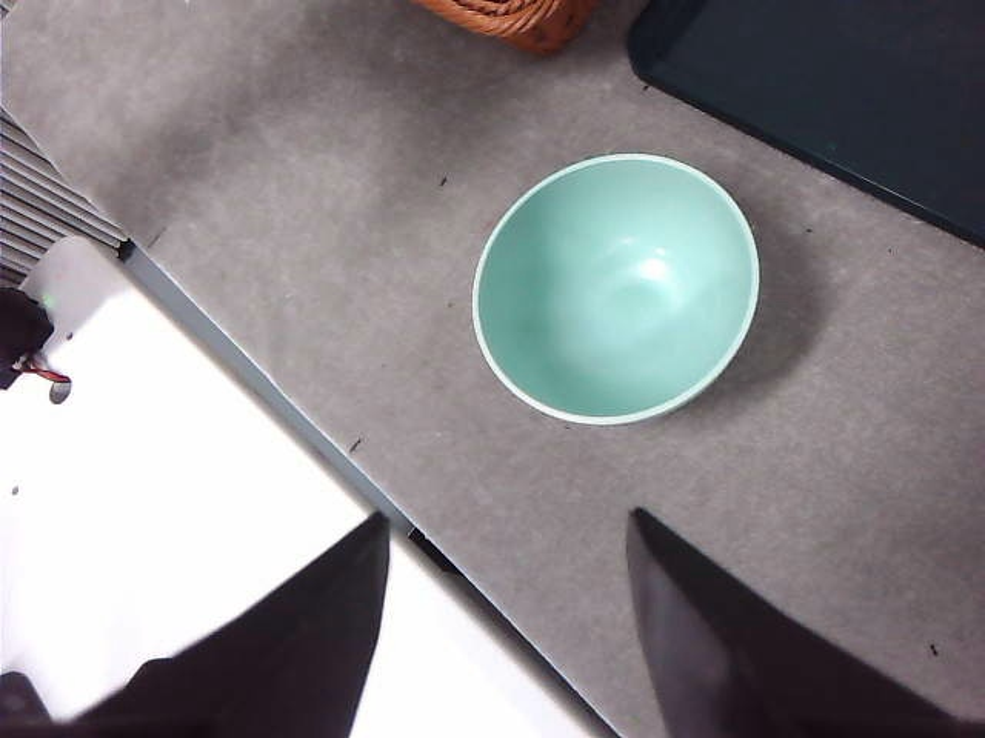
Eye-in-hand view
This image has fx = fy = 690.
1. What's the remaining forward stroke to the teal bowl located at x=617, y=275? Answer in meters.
0.23 meters.
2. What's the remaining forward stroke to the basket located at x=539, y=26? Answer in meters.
0.30 meters.
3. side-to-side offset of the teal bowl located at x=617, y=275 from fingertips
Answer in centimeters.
5 centimeters right.
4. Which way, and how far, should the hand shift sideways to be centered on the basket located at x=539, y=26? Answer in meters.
0.02 meters right.
